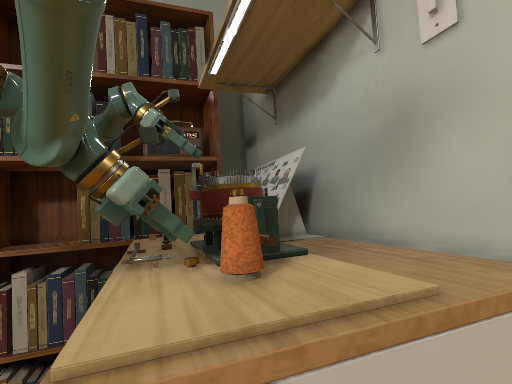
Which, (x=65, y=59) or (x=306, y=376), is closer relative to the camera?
(x=306, y=376)

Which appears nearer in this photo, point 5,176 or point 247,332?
point 247,332

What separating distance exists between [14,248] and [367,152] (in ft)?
4.04

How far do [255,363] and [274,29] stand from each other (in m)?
0.83

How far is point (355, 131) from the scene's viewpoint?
0.74 m

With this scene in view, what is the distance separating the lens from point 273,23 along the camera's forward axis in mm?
769

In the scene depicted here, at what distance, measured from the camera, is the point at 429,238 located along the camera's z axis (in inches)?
21.74

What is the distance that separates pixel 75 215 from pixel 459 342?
1.38 m

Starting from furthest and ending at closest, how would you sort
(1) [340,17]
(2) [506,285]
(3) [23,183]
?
(3) [23,183] > (1) [340,17] > (2) [506,285]

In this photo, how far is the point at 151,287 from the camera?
13.80 inches

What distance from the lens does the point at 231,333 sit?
21.3 centimetres

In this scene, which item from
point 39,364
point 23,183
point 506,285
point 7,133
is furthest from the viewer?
point 23,183

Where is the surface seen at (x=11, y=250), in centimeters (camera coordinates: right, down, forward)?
(-82.7, 19.8, 97.1)

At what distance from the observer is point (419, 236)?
1.879 feet

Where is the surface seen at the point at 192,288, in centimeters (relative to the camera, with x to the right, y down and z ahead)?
(-7.4, 11.3, 33.4)

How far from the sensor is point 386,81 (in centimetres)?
63.5

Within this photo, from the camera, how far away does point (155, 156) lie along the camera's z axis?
3.716 feet

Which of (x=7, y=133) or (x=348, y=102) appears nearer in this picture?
(x=348, y=102)

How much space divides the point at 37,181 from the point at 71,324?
60.7cm

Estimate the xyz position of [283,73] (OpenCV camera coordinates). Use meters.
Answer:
(0.102, -0.439, 1.063)

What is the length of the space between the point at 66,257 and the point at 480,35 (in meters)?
1.49

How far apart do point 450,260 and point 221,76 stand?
3.012ft

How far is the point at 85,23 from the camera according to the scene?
253 mm
